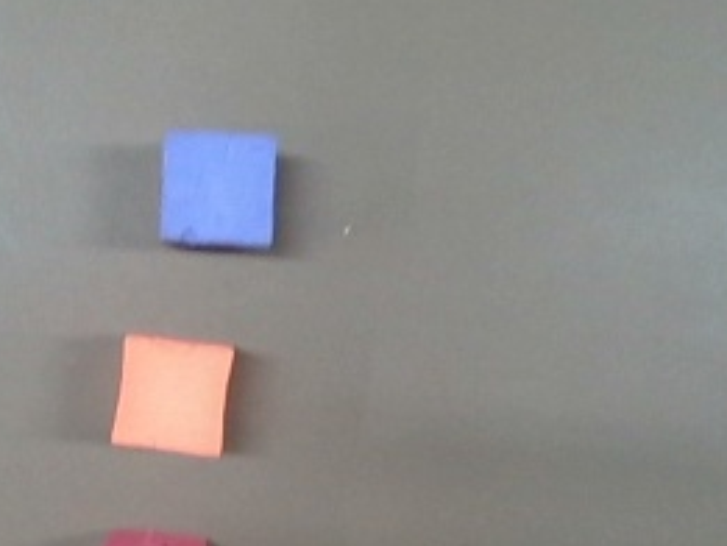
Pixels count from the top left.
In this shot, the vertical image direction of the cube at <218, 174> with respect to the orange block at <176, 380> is up.
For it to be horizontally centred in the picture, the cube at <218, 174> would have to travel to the right.
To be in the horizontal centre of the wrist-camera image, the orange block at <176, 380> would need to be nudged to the right.
